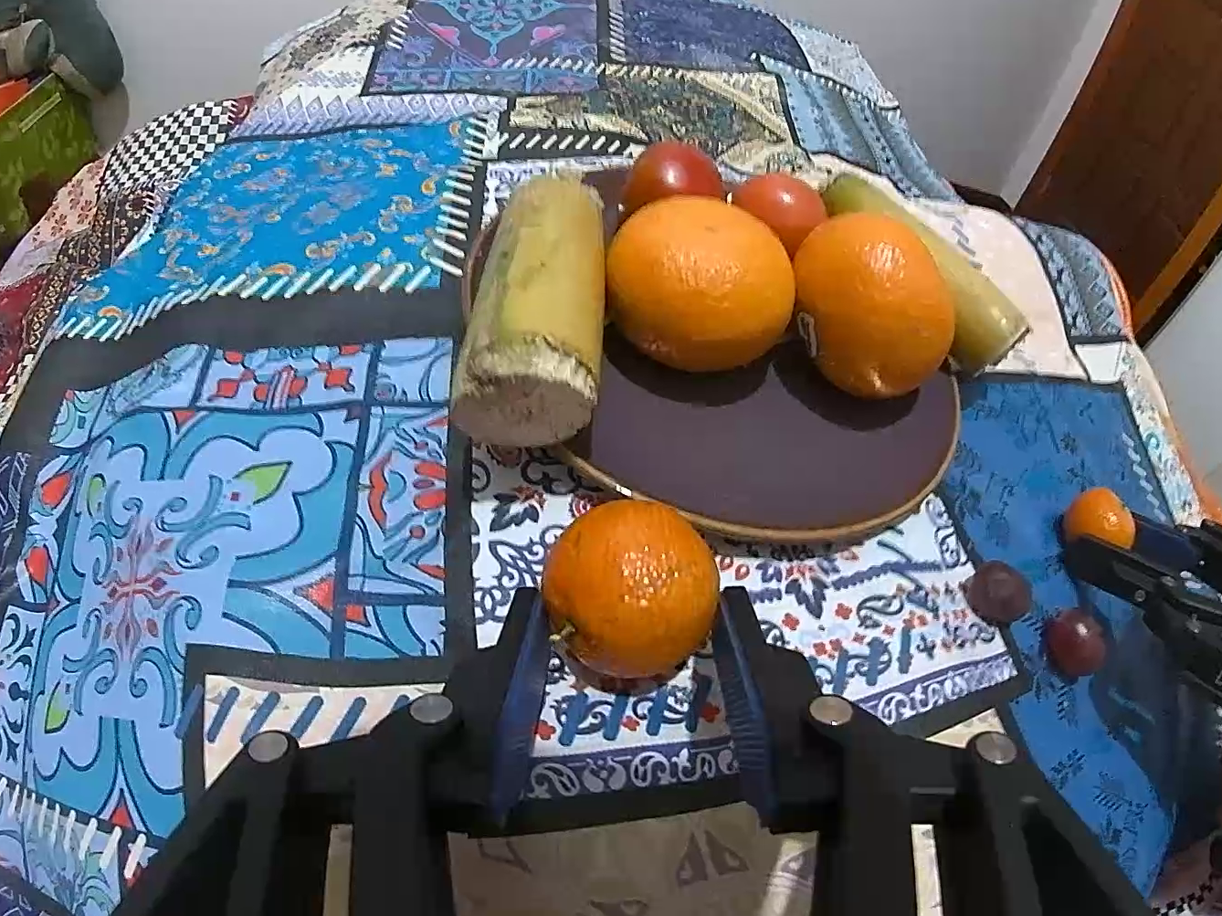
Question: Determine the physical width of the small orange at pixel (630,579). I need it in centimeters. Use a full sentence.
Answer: Edge to edge, the small orange at pixel (630,579) spans 3.5 centimeters.

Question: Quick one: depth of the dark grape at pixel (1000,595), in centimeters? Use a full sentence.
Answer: The dark grape at pixel (1000,595) is at a depth of 15.2 centimeters.

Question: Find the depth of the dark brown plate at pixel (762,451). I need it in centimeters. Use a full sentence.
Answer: The camera is separated from the dark brown plate at pixel (762,451) by 18.0 centimeters.

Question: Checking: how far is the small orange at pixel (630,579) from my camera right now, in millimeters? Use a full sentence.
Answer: Relative to the camera, the small orange at pixel (630,579) sits at a depth of 103 millimeters.

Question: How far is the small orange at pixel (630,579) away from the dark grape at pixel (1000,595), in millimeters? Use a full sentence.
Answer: A string stretched from the small orange at pixel (630,579) to the dark grape at pixel (1000,595) would measure 132 millimeters.

